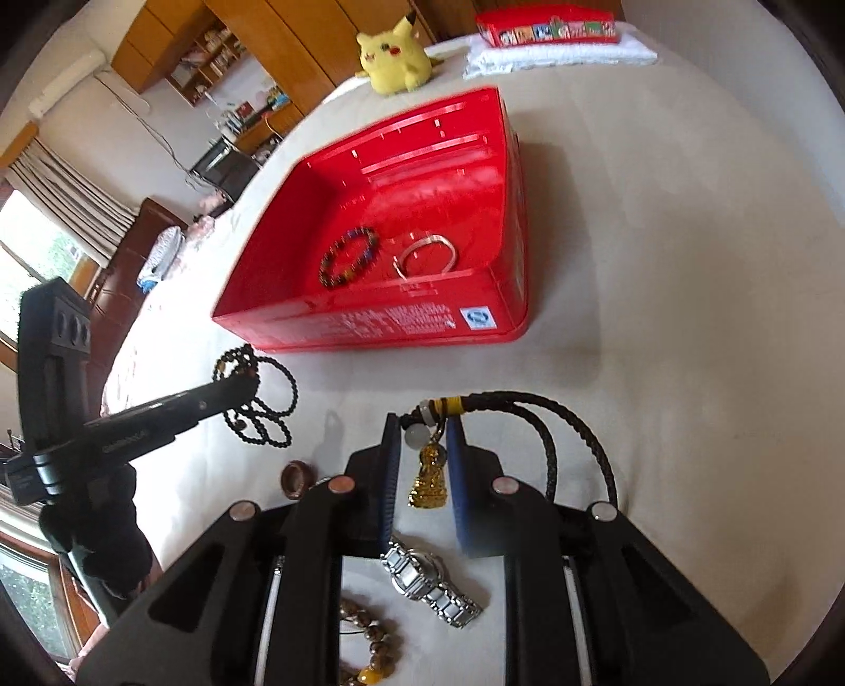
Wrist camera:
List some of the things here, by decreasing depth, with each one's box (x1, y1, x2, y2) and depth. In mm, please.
1. red box: [212, 87, 528, 352], 285 mm
2. colorful bead bracelet: [319, 226, 379, 289], 282 mm
3. brown ring: [280, 460, 315, 500], 206 mm
4. silver wristwatch: [381, 539, 481, 628], 137 mm

